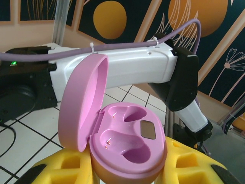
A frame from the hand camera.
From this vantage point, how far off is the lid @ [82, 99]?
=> The lid @ [82, 99] lies at roughly 6.3 cm from the camera.
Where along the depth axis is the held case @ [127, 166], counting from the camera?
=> The held case @ [127, 166] lies at roughly 6.3 cm from the camera.
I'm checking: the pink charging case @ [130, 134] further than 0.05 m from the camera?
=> yes
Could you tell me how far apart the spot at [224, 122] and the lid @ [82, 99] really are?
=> From the spot at [224, 122] to the lid @ [82, 99] it is 90.1 cm.
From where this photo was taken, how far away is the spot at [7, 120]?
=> Seen from the camera, the spot at [7, 120] lies at a depth of 17.0 cm.
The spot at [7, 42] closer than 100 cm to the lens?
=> yes
